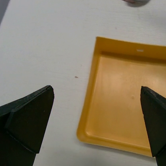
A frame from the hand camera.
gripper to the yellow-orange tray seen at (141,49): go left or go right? right
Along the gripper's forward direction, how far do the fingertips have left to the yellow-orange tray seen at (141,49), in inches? 6.2
